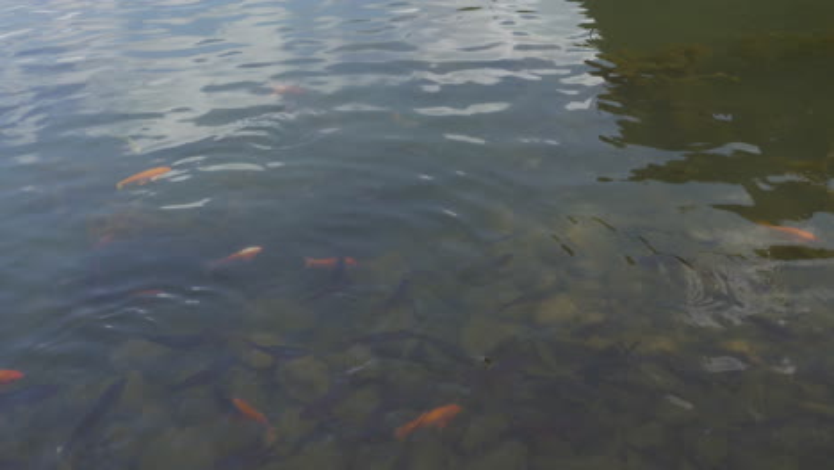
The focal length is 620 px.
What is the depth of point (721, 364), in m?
4.09
